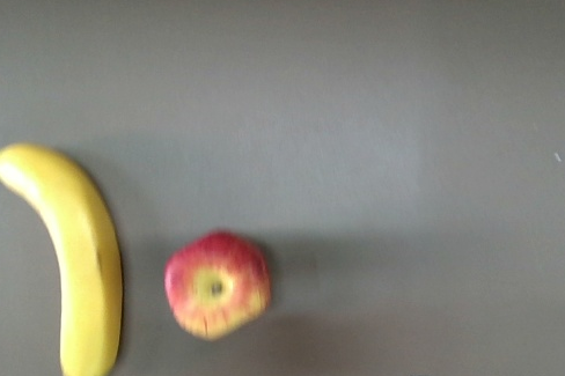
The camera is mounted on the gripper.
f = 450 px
Query: Which side should I shove the banana from, right or left, so it slides out of the frame across the more distant side edge? Return JSON.
Result: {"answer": "left"}
Query: Viewing this image upside down (turned, not mirrored), which side of the apple is the banana on, left or right? Return JSON.
Result: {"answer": "right"}
